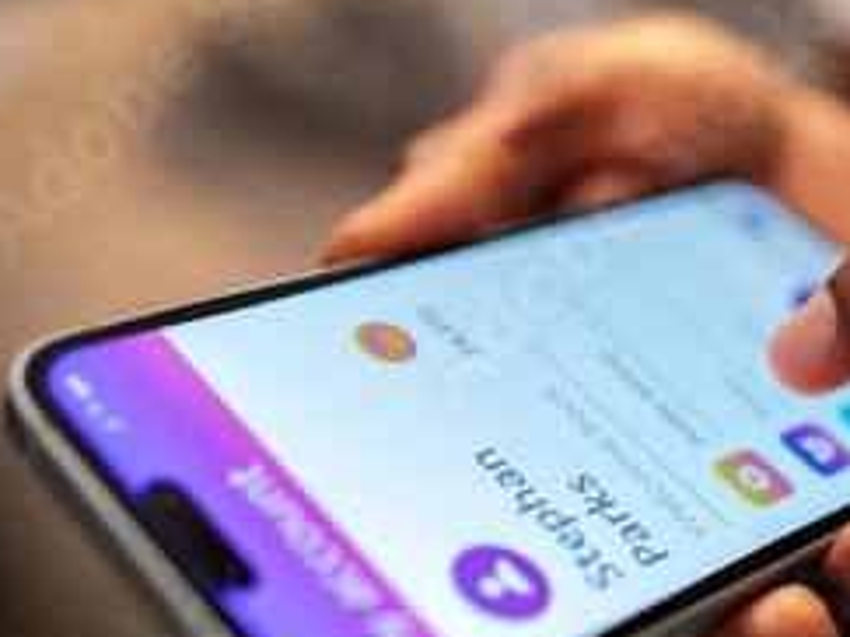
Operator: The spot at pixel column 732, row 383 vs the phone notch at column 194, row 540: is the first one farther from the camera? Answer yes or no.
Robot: yes
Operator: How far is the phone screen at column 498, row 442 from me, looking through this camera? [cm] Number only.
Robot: 24.4
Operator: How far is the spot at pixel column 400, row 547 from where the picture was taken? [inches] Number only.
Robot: 9.1
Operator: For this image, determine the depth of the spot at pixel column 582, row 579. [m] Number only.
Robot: 0.232
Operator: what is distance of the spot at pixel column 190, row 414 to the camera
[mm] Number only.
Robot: 238
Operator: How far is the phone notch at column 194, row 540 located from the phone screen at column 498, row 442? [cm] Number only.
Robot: 4.4
